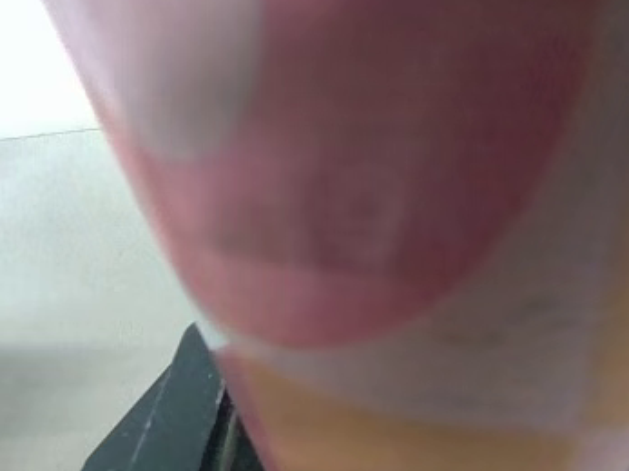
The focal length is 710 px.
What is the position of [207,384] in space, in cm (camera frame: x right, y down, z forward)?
(-1.0, 1.4, 7.0)

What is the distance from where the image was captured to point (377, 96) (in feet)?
0.141

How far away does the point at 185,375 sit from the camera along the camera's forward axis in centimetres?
7.2

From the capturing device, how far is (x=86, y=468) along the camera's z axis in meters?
0.065

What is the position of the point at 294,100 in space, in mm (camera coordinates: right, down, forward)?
(-1, -8, 45)

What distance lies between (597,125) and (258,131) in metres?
0.022

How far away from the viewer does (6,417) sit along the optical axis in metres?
0.145

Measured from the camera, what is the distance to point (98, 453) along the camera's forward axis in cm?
6.6

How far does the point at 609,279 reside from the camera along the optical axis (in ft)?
0.151

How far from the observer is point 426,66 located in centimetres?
4.1

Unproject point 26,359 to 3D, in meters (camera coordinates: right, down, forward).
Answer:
(-0.059, 0.026, 0.155)

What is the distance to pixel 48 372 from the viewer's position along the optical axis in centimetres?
15.2

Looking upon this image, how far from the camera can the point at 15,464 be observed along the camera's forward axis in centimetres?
13.7
